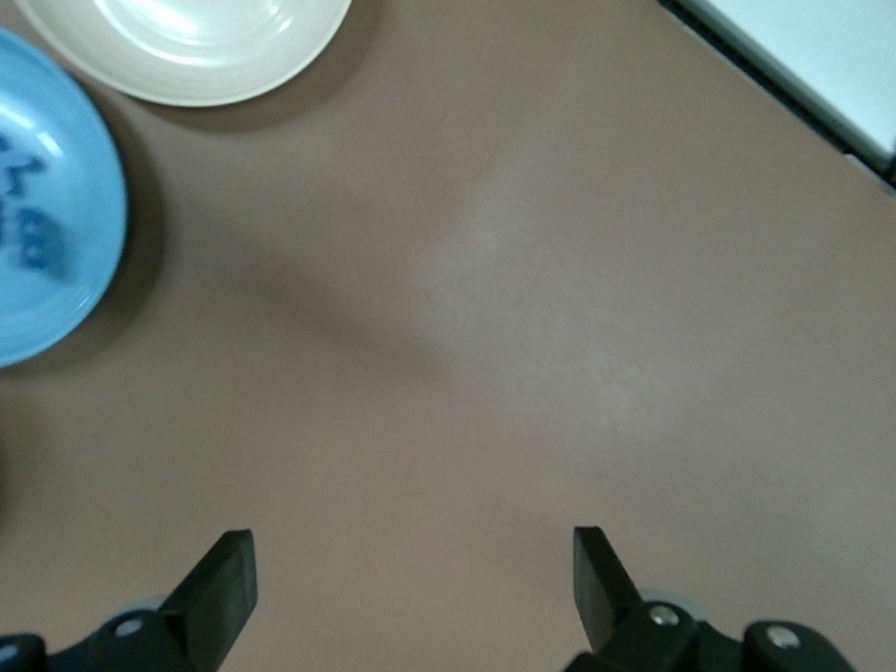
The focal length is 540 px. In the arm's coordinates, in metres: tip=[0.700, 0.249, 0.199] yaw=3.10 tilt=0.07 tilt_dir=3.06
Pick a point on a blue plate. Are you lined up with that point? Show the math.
Blue plate: at (63, 199)
Going straight down, the gripper lands at: (411, 391)
Gap right in the picture ≈ -0.208 m
Gap up in the picture ≈ 0.126 m
Picture right, in the arm's axes = (cos(yaw), sin(yaw)) = (cos(3.10), sin(3.10)) = (-0.999, 0.042)
Picture up, in the arm's axes = (-sin(yaw), cos(yaw)) = (-0.042, -0.999)
Move = gap right × picture right + gap up × picture up = -0.208 × (-0.999, 0.042) + 0.126 × (-0.042, -0.999) = (0.202, -0.135) m
Goal = tip + move = (0.700, 0.249) + (0.202, -0.135) = (0.902, 0.114) m
Length of the move = √(0.202² + (-0.135)²) = 0.243 m
Lined up (within 0.02 m)? 0.243 ≥ 0.02, so no
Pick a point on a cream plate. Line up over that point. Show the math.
Cream plate: at (172, 52)
Going straight down, the gripper lands at: (411, 391)
Gap right in the picture ≈ -0.138 m
Gap up in the picture ≈ 0.211 m
Picture right, in the arm's axes = (cos(yaw), sin(yaw)) = (cos(3.10), sin(3.10)) = (-0.999, 0.042)
Picture up, in the arm's axes = (-sin(yaw), cos(yaw)) = (-0.042, -0.999)
Move = gap right × picture right + gap up × picture up = -0.138 × (-0.999, 0.042) + 0.211 × (-0.042, -0.999) = (0.129, -0.217) m
Goal = tip + move = (0.700, 0.249) + (0.129, -0.217) = (0.829, 0.032) m
Length of the move = √(0.129² + (-0.217)²) = 0.252 m
Already lined up (within 0.02 m)? 0.252 ≥ 0.02, so no
